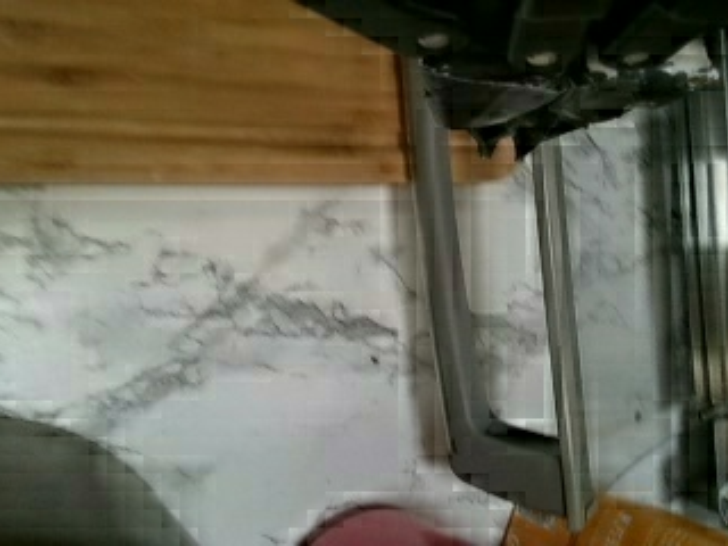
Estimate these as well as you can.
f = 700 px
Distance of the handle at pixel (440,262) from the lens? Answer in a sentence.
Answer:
Seen from the camera, the handle at pixel (440,262) lies at a depth of 0.304m.
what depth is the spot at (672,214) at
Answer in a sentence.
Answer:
Relative to the camera, the spot at (672,214) sits at a depth of 0.415m.
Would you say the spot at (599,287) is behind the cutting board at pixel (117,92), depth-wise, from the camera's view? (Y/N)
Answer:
Y.
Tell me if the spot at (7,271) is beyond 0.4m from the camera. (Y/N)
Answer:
N.
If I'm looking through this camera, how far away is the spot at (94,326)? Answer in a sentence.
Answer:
The distance from the camera to the spot at (94,326) is 0.270m.
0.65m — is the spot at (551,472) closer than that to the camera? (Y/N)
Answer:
Y.
